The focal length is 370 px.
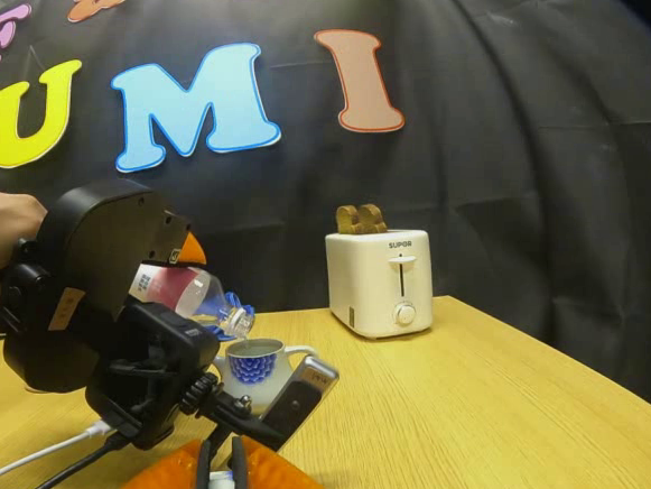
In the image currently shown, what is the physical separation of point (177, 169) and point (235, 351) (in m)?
0.50

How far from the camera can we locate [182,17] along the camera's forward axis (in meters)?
0.69

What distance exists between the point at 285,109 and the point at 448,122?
14.74 inches

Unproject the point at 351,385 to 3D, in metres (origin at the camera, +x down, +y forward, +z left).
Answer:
(0.168, 0.361, -0.035)

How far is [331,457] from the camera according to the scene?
228 mm

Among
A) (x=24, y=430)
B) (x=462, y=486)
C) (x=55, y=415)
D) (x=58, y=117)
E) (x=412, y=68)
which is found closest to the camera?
(x=462, y=486)

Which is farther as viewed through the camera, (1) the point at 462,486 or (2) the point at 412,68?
(2) the point at 412,68

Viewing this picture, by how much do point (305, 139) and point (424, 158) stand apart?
0.869ft

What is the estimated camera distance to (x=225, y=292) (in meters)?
0.69

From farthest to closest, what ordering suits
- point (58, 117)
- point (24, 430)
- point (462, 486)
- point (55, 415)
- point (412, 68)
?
point (412, 68) > point (58, 117) > point (55, 415) > point (24, 430) > point (462, 486)

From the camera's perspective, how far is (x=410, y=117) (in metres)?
0.76

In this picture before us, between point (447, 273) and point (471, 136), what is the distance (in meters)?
0.36

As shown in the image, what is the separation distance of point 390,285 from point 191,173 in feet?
1.50

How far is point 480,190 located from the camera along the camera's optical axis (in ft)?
2.48

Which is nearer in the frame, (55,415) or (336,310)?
(55,415)

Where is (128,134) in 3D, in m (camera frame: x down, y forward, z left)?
(-0.284, 0.651, 0.397)

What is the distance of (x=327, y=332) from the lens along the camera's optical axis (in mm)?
563

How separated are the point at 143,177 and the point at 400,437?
2.236 feet

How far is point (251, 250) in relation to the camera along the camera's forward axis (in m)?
0.70

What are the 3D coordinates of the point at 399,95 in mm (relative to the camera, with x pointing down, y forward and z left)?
(-383, 757, -193)

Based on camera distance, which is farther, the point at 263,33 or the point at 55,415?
the point at 263,33

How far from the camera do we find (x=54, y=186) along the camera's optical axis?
61.4cm

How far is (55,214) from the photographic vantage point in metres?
0.12
